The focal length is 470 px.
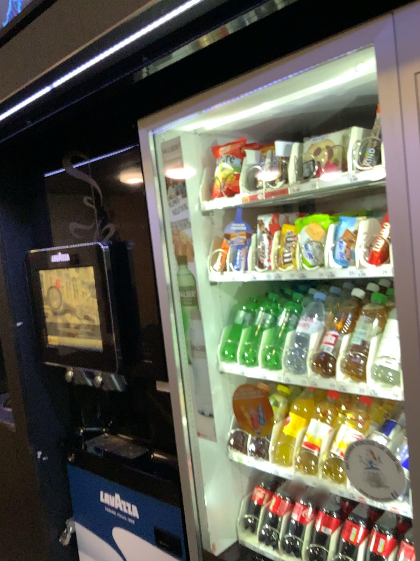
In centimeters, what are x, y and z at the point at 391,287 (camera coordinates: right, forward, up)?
(42, 108, -3)

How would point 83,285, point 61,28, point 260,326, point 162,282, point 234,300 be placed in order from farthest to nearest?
point 83,285 → point 234,300 → point 260,326 → point 162,282 → point 61,28

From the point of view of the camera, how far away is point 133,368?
1.48 metres

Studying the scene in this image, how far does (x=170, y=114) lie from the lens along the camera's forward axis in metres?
1.18

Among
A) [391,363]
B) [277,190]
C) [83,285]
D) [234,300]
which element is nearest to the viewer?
[391,363]

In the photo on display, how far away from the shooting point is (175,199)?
1248mm

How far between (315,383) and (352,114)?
0.75 meters

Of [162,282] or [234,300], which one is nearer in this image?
[162,282]

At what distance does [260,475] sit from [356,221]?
855 mm

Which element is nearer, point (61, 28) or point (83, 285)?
point (61, 28)

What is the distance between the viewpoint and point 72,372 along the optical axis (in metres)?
1.74

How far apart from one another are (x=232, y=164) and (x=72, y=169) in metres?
0.56

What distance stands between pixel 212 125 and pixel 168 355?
2.09 feet

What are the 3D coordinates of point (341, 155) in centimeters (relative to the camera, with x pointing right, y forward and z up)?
(31, 109, 27)

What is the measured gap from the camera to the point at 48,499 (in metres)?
1.84

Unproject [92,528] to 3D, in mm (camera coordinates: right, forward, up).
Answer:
(-438, 1759, -947)

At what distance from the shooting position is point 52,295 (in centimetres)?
170

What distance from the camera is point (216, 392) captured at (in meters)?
1.41

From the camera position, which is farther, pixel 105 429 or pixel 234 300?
pixel 105 429

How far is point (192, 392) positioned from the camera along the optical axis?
1.29 metres

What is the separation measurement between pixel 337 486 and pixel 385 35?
3.31ft

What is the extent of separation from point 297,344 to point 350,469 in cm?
36

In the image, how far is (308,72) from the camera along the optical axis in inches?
37.6
